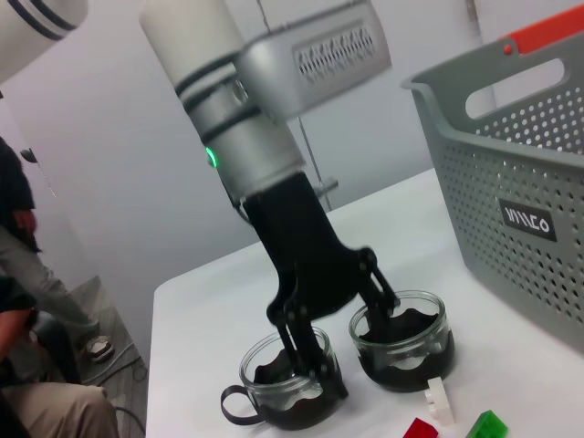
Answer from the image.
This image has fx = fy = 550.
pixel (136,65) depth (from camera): 861 millimetres
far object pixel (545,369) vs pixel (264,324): pixel (264,324)
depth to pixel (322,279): 385 millimetres
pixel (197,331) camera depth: 630 millimetres
